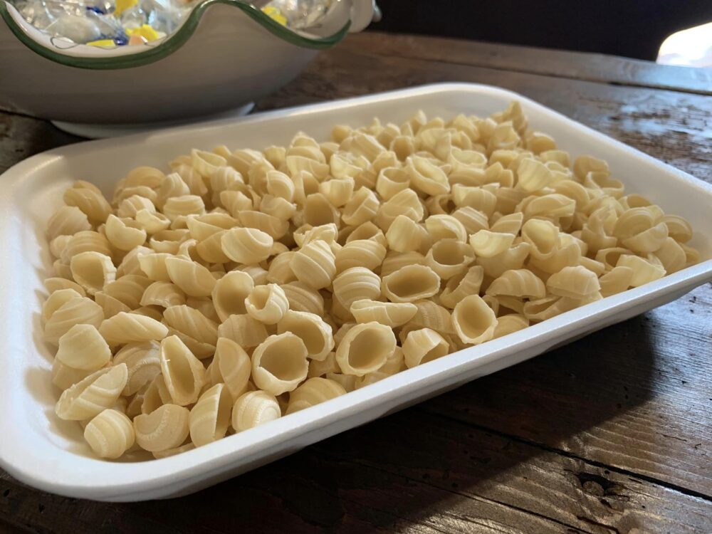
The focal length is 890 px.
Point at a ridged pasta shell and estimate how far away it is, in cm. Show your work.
Location: (92, 394)
Edge pixels: (58, 416), (127, 371)
Span in the image = √((127 − 58)² + (416 − 371)²) = 82 px
True span ≈ 2.6 cm
Depth = focal length × true span ÷ span in the image = 890 × 2.6 ÷ 82 = 28.2 cm
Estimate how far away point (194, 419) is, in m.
0.277
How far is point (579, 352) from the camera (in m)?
0.339
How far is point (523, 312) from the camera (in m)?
0.328
